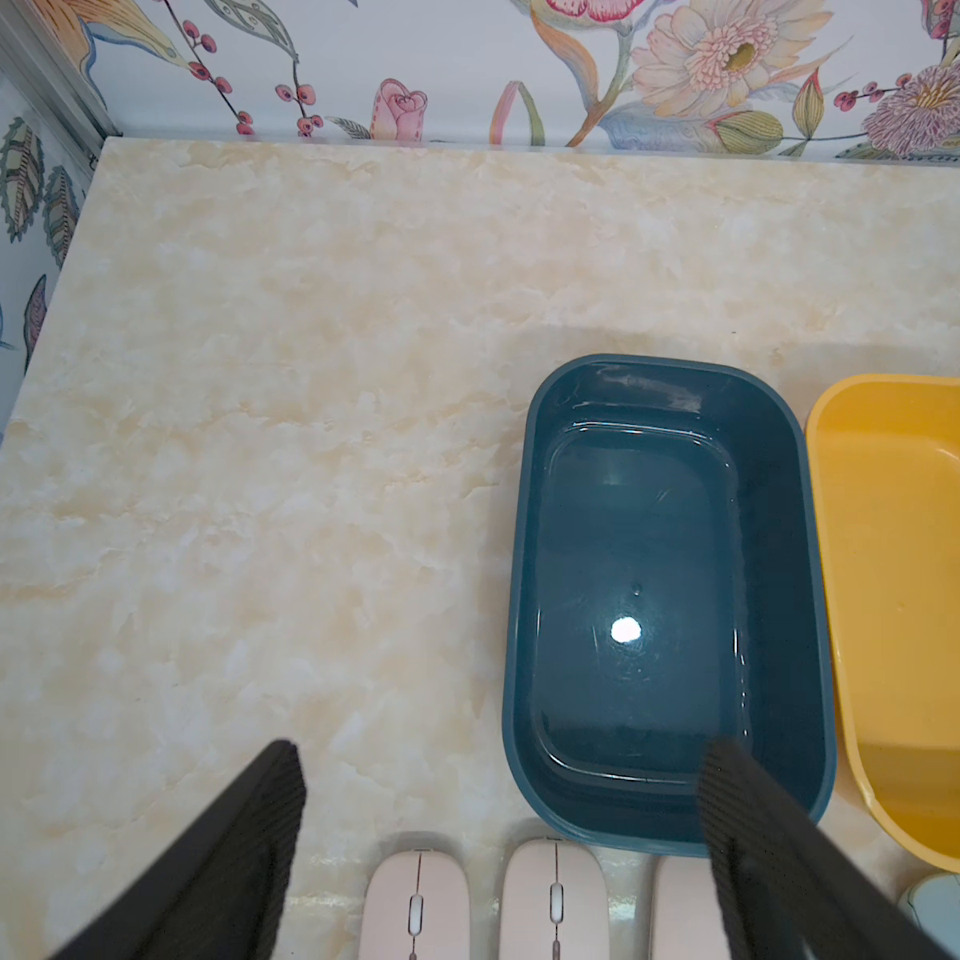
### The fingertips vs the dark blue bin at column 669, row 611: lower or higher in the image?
lower

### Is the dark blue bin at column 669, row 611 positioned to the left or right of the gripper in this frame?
right

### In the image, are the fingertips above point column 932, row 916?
yes

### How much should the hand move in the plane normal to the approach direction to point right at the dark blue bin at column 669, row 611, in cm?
10.4 cm to the right and 14.2 cm down

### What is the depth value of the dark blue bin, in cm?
about 34.2 cm

